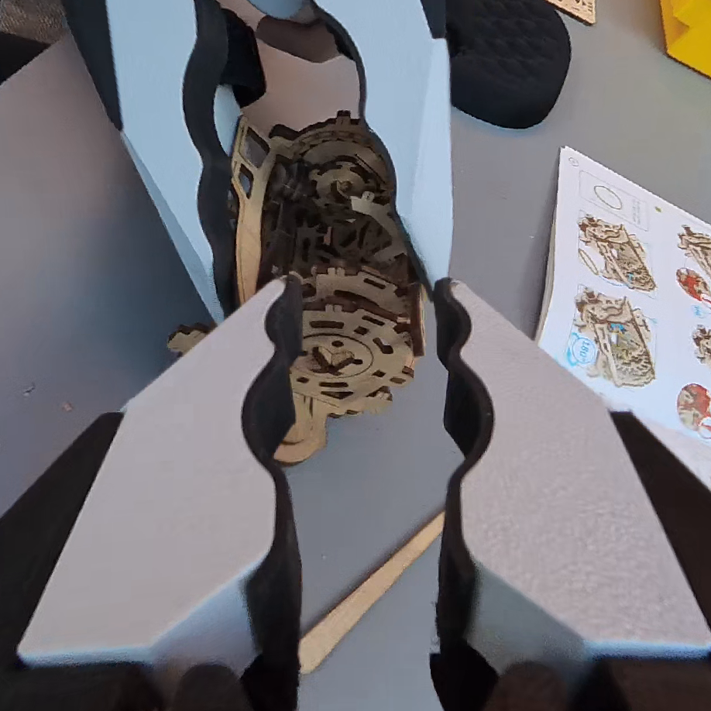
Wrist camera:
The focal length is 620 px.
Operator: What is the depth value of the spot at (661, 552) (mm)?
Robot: 72 millimeters
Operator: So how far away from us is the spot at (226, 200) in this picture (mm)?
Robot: 180 millimeters
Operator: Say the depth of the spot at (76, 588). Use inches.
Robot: 2.8 inches
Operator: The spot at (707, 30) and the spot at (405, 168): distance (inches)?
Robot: 15.5 inches
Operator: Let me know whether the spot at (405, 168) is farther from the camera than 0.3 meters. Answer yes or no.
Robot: no
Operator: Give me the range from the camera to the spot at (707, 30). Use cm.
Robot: 41.6 centimeters
